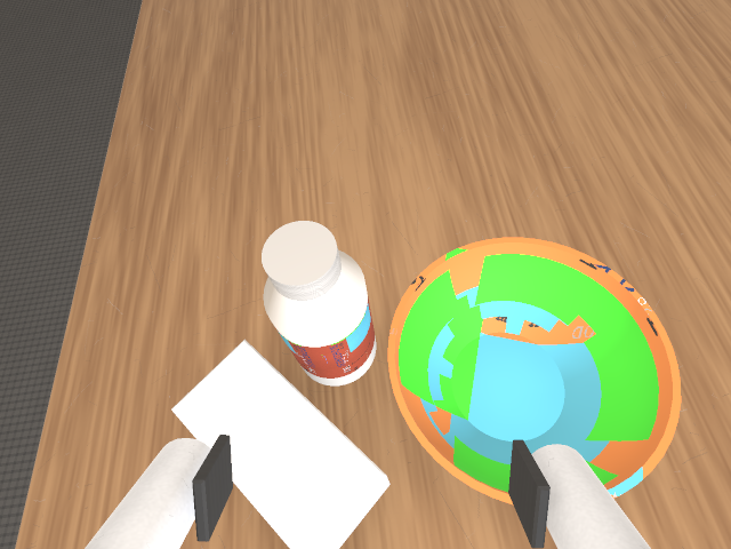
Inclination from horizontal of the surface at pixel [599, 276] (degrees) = 78
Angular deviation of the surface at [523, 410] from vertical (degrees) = 90
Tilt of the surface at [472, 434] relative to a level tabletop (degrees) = 46
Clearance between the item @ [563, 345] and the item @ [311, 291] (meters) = 0.01
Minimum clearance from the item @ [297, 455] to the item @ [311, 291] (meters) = 0.01
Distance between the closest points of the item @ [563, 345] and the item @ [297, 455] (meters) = 0.02
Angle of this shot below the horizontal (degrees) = 60
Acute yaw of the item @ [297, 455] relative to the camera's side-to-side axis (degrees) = 42
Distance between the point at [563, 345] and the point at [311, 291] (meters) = 0.15
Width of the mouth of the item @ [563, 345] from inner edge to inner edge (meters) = 0.12
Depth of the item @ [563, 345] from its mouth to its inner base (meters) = 0.05
